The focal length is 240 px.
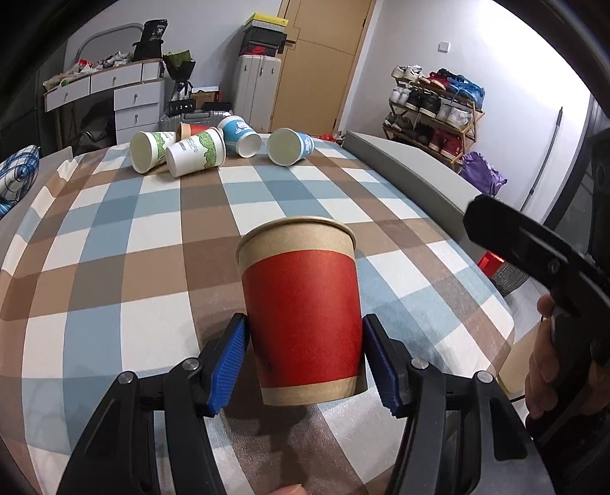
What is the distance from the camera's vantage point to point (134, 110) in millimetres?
996

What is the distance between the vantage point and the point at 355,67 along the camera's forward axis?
176.5 cm

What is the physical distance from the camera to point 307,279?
10.1 cm

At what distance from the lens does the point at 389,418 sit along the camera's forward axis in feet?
0.45

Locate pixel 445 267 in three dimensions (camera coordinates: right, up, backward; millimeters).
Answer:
(201, -9, -294)

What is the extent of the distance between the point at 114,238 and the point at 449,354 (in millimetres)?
375

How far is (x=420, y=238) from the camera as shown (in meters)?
0.33

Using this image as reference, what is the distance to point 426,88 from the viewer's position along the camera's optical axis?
1.08m

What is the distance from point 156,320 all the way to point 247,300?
100mm

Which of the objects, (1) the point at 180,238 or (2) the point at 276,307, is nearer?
(2) the point at 276,307

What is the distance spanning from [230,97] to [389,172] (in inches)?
60.95

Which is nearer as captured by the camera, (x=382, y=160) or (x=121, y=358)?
(x=121, y=358)

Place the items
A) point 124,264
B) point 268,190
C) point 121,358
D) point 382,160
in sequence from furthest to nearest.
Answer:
point 382,160 > point 268,190 > point 124,264 > point 121,358

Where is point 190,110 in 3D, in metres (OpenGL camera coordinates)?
(-0.683, 0.895, -1.060)

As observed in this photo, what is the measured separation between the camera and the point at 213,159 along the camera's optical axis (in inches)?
12.63

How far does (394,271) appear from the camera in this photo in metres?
0.26

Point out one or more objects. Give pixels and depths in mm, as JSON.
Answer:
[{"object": "shoe rack", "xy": [450, 127], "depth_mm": 1027}, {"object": "checked cloth", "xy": [153, 236], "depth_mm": 214}]

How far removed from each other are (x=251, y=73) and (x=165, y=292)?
1.66 meters
